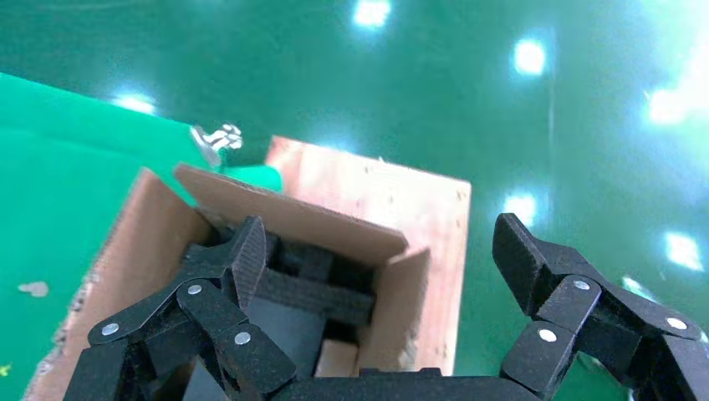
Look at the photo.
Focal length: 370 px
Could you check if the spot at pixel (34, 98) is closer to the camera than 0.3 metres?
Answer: no
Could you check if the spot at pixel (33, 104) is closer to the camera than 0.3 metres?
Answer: no
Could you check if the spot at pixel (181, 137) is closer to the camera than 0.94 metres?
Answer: yes
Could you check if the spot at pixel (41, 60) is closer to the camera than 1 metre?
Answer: yes
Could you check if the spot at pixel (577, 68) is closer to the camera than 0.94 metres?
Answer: yes
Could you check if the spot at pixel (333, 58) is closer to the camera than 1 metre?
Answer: yes
